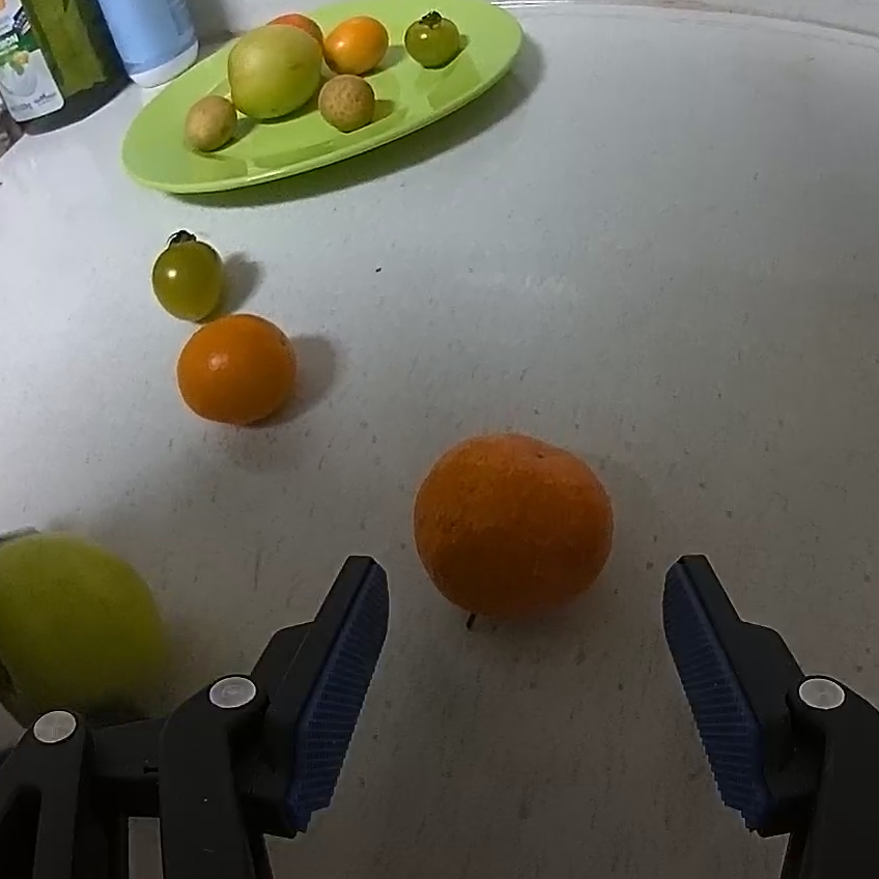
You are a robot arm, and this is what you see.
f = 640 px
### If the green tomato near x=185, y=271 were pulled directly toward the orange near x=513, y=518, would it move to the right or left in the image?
right

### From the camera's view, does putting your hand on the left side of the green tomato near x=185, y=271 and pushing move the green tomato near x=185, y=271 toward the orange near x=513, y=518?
yes

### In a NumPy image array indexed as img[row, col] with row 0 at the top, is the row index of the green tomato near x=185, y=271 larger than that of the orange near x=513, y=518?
no

